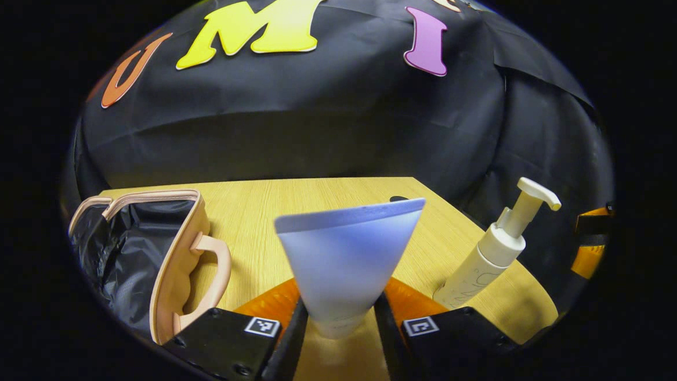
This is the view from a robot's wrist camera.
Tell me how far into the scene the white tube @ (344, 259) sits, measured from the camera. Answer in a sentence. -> It's roughly 0.066 metres from the lens.
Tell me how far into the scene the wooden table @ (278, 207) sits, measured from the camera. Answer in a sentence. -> It's roughly 0.334 metres from the lens.
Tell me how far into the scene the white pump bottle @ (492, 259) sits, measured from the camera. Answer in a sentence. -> It's roughly 0.104 metres from the lens.
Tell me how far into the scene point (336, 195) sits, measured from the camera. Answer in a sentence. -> It's roughly 0.399 metres from the lens.
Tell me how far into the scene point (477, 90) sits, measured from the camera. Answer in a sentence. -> It's roughly 0.376 metres from the lens.
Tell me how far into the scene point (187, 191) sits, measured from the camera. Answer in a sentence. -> It's roughly 0.212 metres from the lens.
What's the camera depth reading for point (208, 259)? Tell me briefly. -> 0.189 metres or so.
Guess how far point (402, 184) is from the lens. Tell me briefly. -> Estimated at 0.498 metres.
